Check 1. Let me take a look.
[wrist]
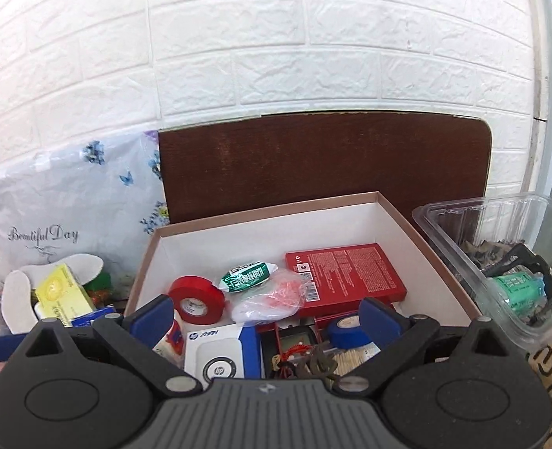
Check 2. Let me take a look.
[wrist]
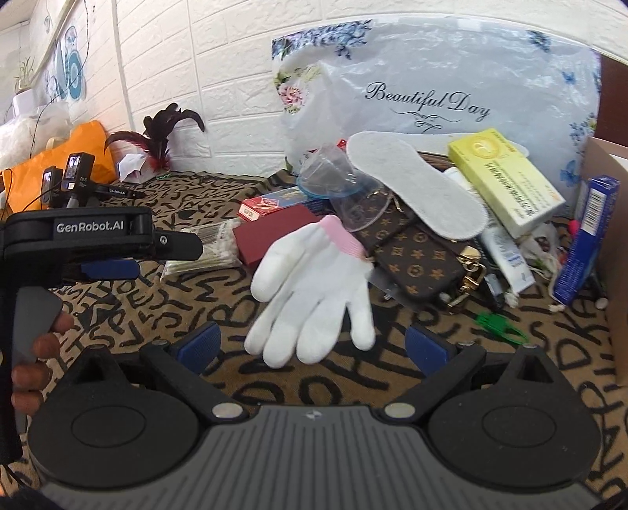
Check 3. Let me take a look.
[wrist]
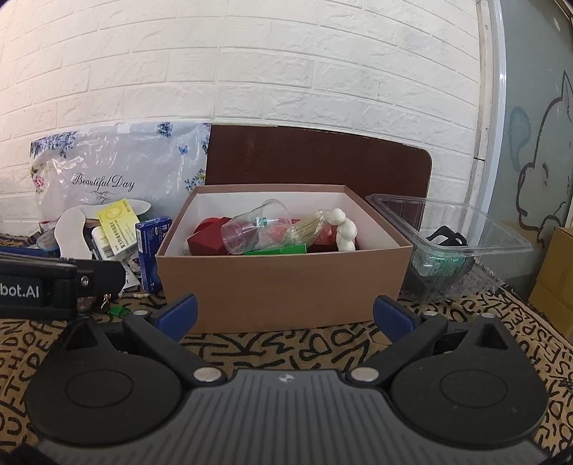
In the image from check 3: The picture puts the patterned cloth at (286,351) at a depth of 0.297 metres.
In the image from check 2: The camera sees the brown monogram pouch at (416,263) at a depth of 0.224 metres.
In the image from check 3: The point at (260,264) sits 0.274 metres from the camera.
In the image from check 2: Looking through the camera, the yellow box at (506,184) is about 0.219 metres away.
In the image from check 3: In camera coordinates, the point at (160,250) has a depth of 0.271 metres.
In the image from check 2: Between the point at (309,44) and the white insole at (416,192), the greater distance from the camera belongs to the point at (309,44).
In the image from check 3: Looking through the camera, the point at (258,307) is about 0.303 metres away.
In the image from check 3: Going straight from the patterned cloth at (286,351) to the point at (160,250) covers 0.186 metres.
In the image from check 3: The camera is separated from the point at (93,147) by 0.431 metres.
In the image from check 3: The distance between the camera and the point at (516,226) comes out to 0.716 metres.
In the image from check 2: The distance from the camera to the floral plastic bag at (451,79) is 0.289 metres.
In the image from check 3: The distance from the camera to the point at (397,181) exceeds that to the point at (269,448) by 0.513 metres.
